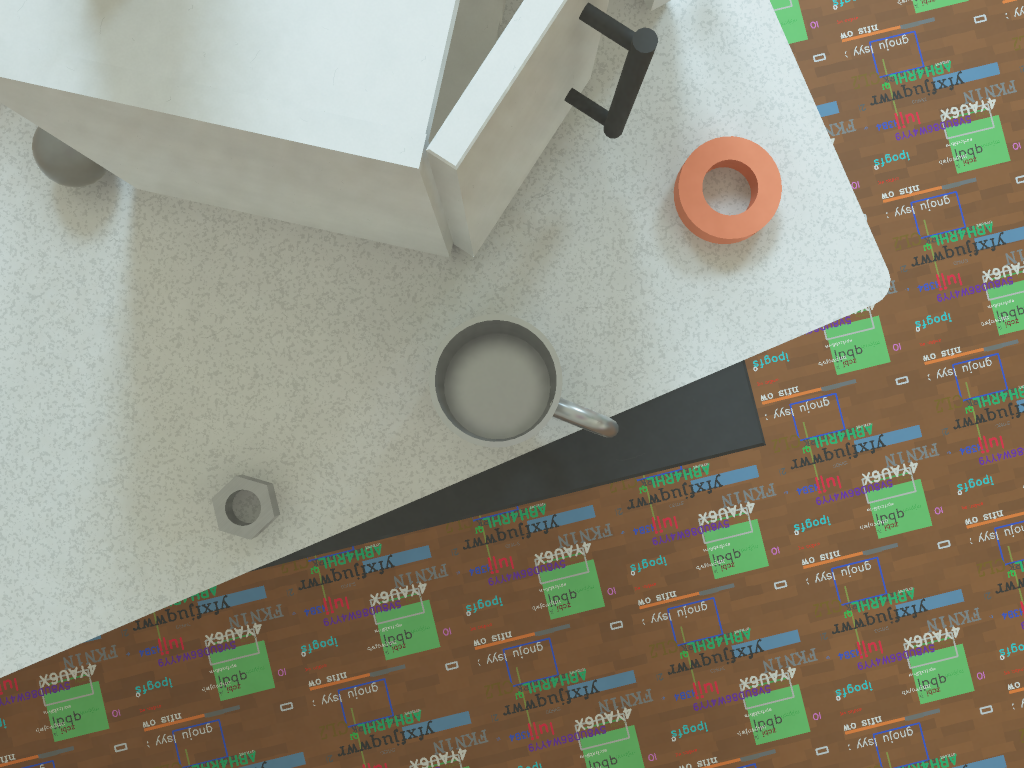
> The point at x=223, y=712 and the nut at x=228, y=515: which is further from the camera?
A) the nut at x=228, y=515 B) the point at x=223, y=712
B) the point at x=223, y=712
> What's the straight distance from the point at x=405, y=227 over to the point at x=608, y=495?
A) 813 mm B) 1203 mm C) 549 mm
A) 813 mm
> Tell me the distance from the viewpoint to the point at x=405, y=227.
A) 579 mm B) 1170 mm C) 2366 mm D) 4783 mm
A) 579 mm
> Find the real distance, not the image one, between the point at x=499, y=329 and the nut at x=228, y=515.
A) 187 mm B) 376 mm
A) 187 mm
